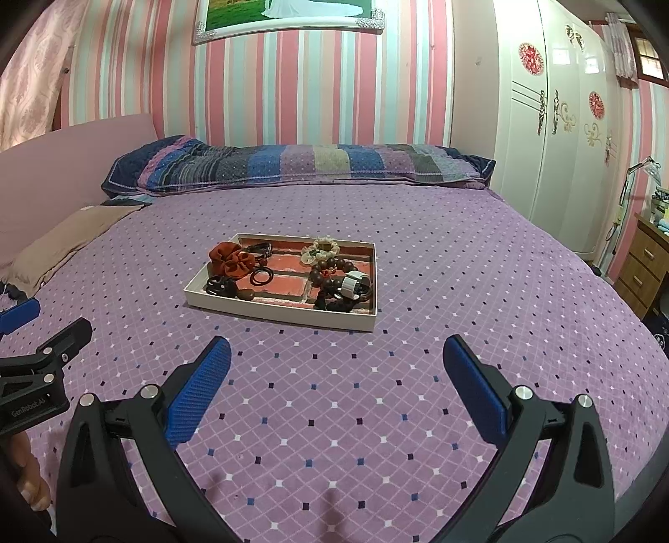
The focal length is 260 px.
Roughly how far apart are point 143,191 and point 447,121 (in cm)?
204.8

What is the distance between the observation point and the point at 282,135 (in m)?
1.623

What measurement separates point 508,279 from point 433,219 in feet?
1.199

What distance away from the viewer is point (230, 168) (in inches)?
44.41

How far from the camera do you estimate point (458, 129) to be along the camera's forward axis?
1.490 m

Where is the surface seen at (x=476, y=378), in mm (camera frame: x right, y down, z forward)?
(51, 40, 76)

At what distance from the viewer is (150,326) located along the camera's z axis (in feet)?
1.172

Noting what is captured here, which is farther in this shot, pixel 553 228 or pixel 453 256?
pixel 553 228

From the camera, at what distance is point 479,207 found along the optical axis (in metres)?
0.963

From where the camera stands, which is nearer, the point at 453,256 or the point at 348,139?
the point at 453,256

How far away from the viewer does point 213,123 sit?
4.997ft

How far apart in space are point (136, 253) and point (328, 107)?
4.944 feet

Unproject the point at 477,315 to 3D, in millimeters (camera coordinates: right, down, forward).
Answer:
(255, 89, 405)

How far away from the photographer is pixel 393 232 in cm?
69.3

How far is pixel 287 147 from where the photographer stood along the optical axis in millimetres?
1421

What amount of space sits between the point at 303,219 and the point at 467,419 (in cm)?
65.8

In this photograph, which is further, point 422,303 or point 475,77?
point 475,77

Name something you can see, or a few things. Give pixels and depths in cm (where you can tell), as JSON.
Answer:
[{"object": "brown bead bracelet", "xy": [330, 271]}, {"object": "white wardrobe", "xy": [556, 125]}, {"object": "cream flower band", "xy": [321, 247]}, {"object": "rust scrunchie", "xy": [231, 259], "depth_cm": 47.9}, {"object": "white clip", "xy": [350, 283], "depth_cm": 40.5}]
